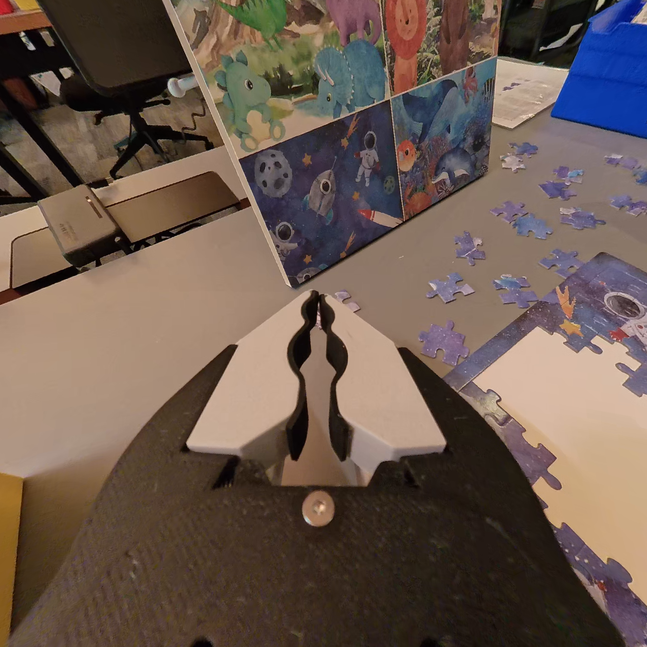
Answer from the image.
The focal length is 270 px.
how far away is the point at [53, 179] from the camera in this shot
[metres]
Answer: Around 1.823 m.
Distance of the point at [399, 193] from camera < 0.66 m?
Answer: Yes
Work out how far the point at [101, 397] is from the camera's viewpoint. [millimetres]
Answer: 208 mm.
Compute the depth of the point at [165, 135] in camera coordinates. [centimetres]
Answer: Roughly 177.6 cm.
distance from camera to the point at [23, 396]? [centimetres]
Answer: Depth: 21.3 cm.
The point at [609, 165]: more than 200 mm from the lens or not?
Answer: Yes
